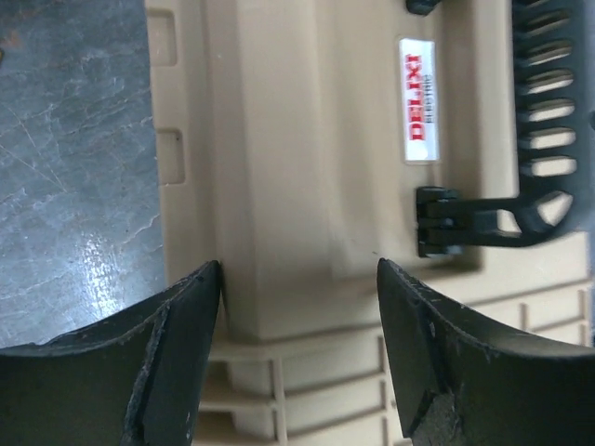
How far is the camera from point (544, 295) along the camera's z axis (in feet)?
0.607

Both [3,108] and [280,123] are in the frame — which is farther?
[3,108]

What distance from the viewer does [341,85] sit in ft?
0.527

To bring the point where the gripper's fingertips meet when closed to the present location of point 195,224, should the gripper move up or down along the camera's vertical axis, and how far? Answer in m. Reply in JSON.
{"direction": "up", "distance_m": 0.020}

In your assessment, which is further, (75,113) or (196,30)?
(75,113)

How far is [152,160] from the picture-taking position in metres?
0.316

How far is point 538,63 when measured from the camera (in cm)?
12.8

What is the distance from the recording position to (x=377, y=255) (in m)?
0.167

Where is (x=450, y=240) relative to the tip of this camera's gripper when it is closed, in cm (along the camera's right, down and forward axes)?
(6.8, -1.2, 1.4)

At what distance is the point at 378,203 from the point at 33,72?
0.964 ft

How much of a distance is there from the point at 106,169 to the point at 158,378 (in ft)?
0.876

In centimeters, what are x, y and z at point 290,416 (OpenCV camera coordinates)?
(-0.5, 7.1, 13.3)

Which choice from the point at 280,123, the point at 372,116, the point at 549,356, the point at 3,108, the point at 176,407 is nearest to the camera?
the point at 549,356

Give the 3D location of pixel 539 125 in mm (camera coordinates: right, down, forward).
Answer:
(85, -35, 129)

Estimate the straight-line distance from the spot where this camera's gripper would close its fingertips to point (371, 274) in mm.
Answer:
37

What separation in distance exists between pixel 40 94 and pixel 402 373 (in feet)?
1.082

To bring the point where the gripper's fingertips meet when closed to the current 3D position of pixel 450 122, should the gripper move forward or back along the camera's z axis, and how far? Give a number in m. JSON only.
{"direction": "forward", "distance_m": 0.031}

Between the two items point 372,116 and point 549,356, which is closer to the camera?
point 549,356

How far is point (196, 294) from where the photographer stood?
11.8 centimetres

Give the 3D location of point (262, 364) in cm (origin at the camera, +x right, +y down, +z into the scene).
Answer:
(-1.5, 5.1, 13.1)

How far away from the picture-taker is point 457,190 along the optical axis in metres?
0.177

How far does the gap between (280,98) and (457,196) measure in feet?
0.327

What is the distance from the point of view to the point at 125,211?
12.20 inches

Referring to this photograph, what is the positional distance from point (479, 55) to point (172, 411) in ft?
0.610

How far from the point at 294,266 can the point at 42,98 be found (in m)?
0.279

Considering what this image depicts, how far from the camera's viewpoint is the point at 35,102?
0.284 metres

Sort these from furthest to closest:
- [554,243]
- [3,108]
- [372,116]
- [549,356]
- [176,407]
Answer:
1. [3,108]
2. [554,243]
3. [372,116]
4. [176,407]
5. [549,356]
